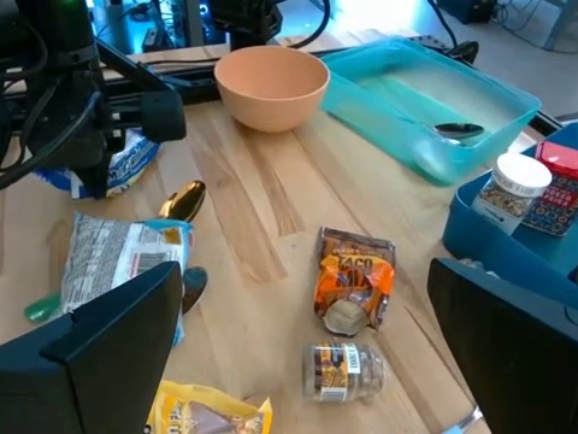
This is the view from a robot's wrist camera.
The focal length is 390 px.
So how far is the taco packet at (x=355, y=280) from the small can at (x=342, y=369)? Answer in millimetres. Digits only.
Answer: 91
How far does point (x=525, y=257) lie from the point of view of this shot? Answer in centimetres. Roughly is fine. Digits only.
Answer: 33
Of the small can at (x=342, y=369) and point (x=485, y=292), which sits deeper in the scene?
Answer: small can at (x=342, y=369)
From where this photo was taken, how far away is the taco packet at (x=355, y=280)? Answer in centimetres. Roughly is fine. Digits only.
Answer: 35
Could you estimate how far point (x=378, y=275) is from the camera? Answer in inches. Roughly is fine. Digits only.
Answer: 14
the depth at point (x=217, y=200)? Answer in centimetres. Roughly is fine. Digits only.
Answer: 44
